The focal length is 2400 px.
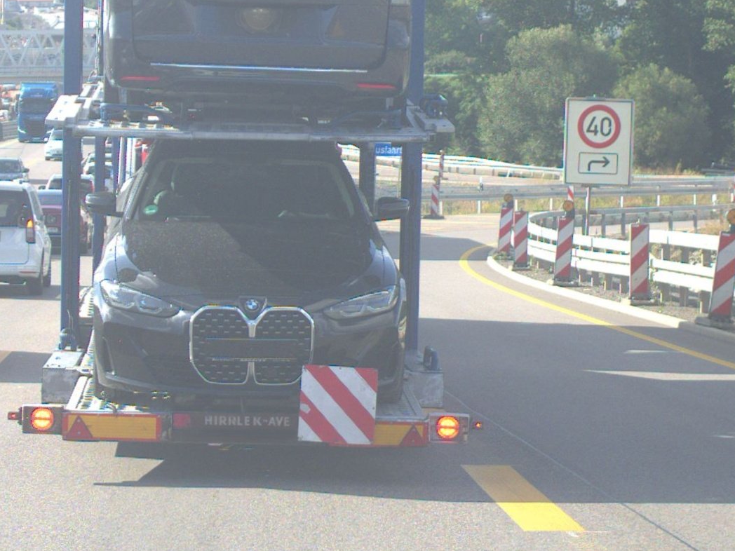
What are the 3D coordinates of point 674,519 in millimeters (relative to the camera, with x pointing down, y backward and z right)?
(1260, -12607, 1595)

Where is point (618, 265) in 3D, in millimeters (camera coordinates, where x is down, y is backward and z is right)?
(-171, -39833, 4116)

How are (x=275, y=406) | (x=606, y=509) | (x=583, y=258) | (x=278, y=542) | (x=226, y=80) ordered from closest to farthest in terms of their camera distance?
(x=278, y=542) → (x=606, y=509) → (x=226, y=80) → (x=275, y=406) → (x=583, y=258)

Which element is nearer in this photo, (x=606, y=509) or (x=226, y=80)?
(x=606, y=509)

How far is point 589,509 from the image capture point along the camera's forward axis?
12976 millimetres

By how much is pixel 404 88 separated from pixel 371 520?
2703mm

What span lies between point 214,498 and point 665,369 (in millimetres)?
11534

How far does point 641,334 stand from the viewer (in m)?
30.1

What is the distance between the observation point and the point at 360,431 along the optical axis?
13322 mm

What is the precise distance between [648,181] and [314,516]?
3266cm

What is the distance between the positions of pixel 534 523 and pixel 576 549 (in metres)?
1.08

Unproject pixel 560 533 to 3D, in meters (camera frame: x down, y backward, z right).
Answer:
(1.27, -12.00, 0.96)

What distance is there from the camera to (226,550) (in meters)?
11.0

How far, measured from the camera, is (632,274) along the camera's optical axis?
40.6m

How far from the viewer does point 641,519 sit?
12589 millimetres

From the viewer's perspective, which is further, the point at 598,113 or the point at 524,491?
the point at 598,113

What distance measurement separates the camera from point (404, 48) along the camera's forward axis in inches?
550

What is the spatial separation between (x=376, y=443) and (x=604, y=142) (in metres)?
31.7

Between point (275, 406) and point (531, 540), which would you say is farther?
point (275, 406)

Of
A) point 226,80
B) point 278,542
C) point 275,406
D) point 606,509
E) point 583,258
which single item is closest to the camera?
point 278,542

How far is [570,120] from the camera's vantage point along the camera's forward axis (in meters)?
44.4

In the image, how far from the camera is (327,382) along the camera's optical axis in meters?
13.3

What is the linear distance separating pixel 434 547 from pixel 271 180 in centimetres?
434
